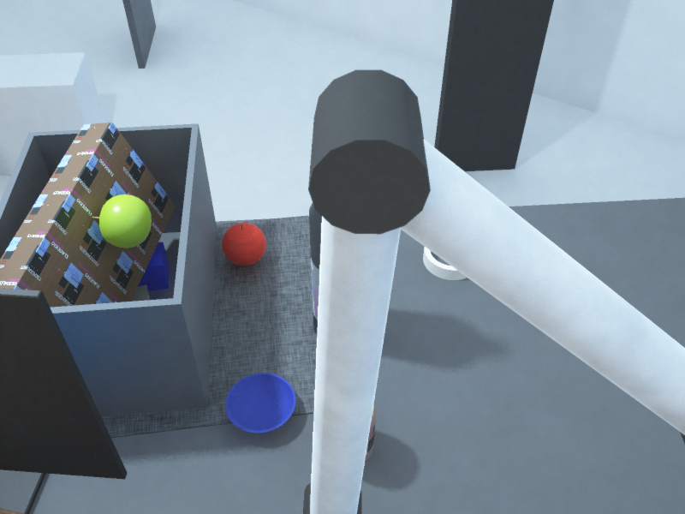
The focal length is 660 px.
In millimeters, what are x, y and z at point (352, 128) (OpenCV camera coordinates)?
(4, -59, 301)

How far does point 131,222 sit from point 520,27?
72.02 inches

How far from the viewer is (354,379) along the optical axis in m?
0.44

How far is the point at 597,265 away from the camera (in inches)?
44.54

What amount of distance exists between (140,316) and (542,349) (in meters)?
0.59

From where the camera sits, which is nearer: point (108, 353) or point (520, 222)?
point (520, 222)

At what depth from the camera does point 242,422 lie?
2.951 ft

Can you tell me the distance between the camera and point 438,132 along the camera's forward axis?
102.28 inches

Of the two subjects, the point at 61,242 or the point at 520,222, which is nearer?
the point at 520,222

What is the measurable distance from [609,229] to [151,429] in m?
0.85

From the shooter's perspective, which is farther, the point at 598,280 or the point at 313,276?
the point at 313,276

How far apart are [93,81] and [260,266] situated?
1.94 meters

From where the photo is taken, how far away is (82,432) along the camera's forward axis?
2.232 ft

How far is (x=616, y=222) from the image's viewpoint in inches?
47.72

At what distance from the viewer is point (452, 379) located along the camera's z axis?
964 mm

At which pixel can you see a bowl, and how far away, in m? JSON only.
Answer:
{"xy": [260, 403], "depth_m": 0.927}

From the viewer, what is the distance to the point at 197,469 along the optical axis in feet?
2.83

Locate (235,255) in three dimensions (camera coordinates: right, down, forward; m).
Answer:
(-0.177, -0.002, 1.085)
